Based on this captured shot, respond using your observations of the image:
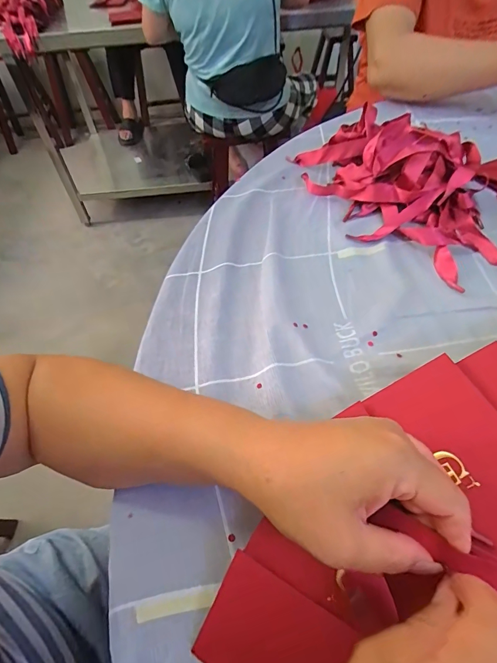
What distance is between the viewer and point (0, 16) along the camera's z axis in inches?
54.84

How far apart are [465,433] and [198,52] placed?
136.5cm

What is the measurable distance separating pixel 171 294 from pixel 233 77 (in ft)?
3.636

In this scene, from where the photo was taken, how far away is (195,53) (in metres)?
1.181

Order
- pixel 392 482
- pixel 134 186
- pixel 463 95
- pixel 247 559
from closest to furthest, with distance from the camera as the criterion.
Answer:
pixel 392 482 < pixel 247 559 < pixel 463 95 < pixel 134 186

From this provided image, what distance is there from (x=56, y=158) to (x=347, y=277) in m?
2.375

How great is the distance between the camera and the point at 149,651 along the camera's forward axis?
0.724ft

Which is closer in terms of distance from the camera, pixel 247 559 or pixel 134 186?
pixel 247 559

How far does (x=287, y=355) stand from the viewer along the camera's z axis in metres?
0.340

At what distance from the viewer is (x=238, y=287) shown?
0.409m

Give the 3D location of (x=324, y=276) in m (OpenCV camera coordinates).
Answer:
(0.088, -0.063, 0.421)

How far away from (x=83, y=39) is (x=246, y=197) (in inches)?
57.21

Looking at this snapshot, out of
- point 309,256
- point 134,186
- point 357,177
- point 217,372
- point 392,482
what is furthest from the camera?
point 134,186

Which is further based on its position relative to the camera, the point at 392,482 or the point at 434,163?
the point at 434,163

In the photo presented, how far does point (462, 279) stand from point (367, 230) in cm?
12.6

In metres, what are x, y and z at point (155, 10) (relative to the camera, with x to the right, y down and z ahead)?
(-0.317, -1.097, 1.265)

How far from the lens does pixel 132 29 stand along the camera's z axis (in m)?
1.451

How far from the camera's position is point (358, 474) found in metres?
0.170

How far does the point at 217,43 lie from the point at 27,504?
150.3cm

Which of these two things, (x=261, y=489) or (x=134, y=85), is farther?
(x=134, y=85)

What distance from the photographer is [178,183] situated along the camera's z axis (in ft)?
6.366

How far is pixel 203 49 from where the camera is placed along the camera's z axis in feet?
3.779

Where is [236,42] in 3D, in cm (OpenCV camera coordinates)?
(-3.7, -87.1, 111.5)
